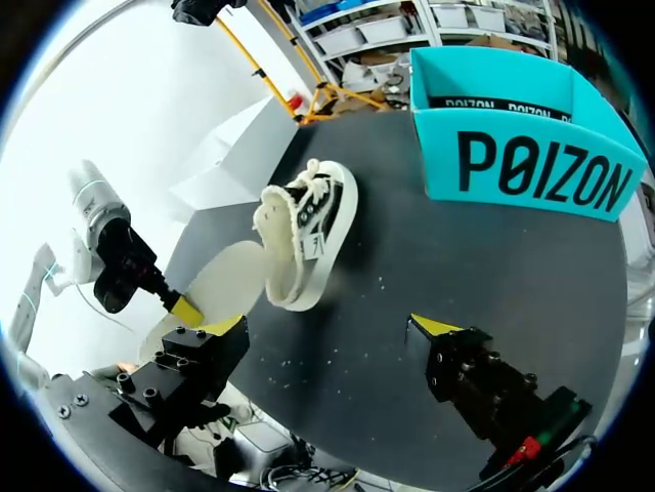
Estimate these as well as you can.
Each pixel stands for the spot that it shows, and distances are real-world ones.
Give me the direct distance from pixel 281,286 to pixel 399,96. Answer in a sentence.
In the real scene, pixel 281,286 and pixel 399,96 are separated by 1707 millimeters, point to point.

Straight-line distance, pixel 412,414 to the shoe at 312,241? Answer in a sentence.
Going straight from pixel 412,414 to the shoe at 312,241 covers 260 millimeters.

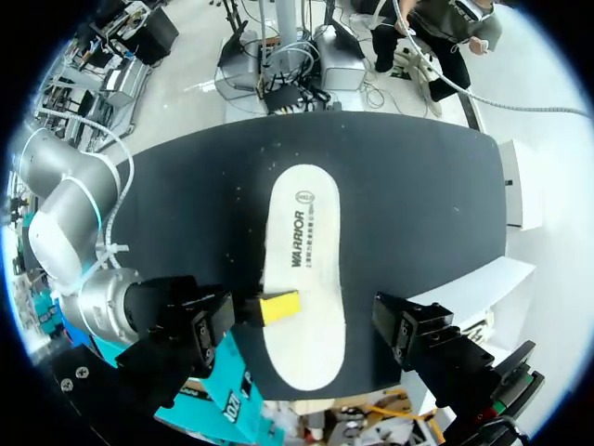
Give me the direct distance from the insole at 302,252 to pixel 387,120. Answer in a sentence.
In the real scene, the insole at 302,252 and pixel 387,120 are separated by 327 millimeters, point to point.

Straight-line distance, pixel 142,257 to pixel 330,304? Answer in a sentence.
Going straight from pixel 142,257 to pixel 330,304 covers 441 millimeters.

